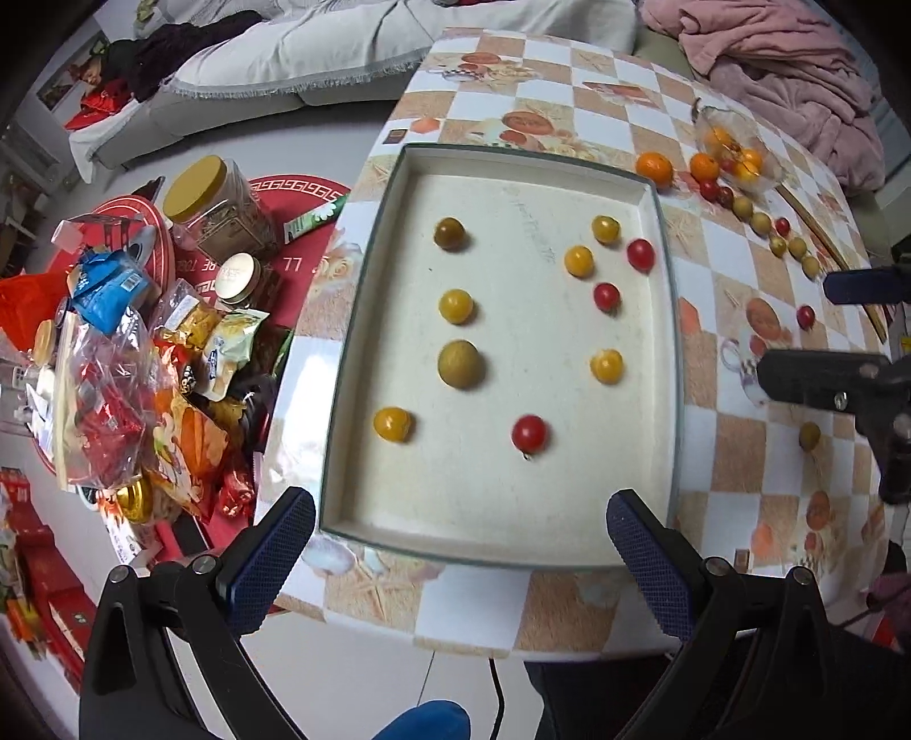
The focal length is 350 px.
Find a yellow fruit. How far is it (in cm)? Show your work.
Location: (456, 307)
Edge pixels: (444, 293), (468, 317)
Apparent size = sqrt((468 - 444)^2 + (317 - 293)^2) = 34 px
Physical size ≈ 2.2 cm
Distance from the camera = focal length * physical size / apparent size = 350 * 2.2 / 34 = 22.6 cm
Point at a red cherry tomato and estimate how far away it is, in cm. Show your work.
Location: (529, 432)
Edge pixels: (516, 421), (543, 447)
Apparent size = sqrt((543 - 516)^2 + (447 - 421)^2) = 37 px
Physical size ≈ 2.3 cm
Distance from the camera = focal length * physical size / apparent size = 350 * 2.3 / 37 = 21.8 cm
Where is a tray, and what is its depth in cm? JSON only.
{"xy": [456, 494], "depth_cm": 21.3}
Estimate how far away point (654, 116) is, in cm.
28.4
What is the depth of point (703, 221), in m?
0.25
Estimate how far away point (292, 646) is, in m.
0.69
